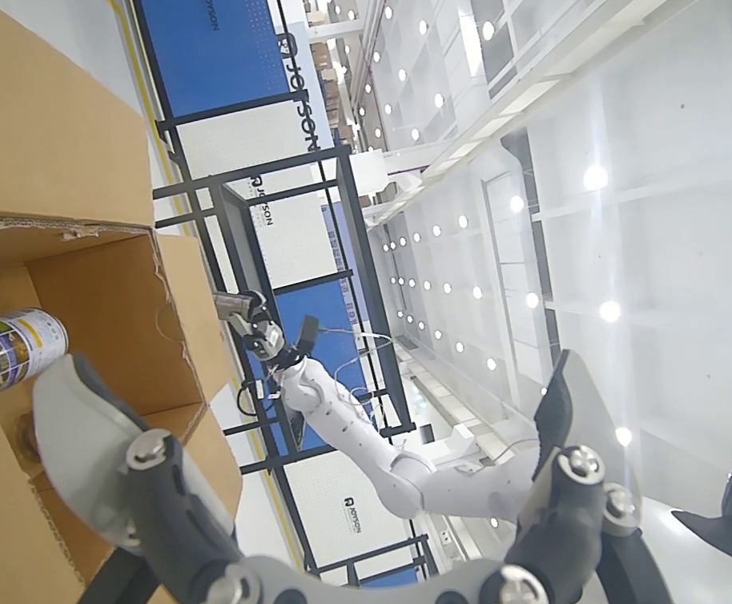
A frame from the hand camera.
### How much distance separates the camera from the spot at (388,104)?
7.05 m.

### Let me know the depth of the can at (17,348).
0.32 m.

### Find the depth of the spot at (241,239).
1.15 m.

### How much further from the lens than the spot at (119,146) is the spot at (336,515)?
2.81 m.

